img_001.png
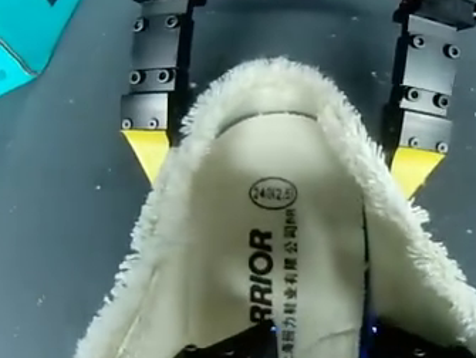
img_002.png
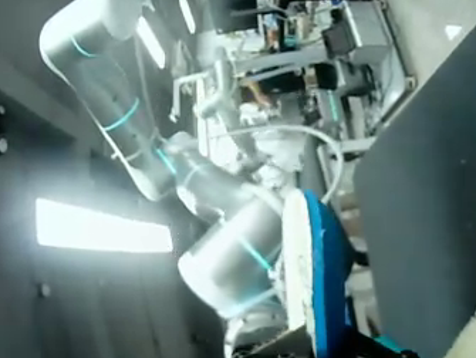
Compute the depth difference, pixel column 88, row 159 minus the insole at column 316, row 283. 119 inches
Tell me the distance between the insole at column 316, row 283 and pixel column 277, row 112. 155 inches
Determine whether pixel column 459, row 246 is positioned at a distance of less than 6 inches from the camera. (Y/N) N
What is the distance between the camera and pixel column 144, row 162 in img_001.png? 4 inches
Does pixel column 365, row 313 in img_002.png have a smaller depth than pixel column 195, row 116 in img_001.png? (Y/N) N
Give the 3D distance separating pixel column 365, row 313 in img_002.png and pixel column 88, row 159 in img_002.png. 123 inches
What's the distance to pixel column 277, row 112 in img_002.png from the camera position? 153 inches
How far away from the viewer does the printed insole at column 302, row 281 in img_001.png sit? 4 inches
